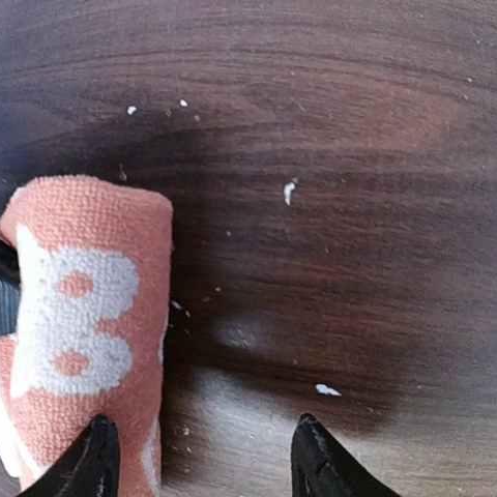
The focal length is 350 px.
What left-right shift would put the TCP in line with the cloth seen at <90, 238> (meters)? Answer: left: 0.028m
What's the camera's distance to the cloth seen at <90, 238> (meters)? Answer: 0.085m
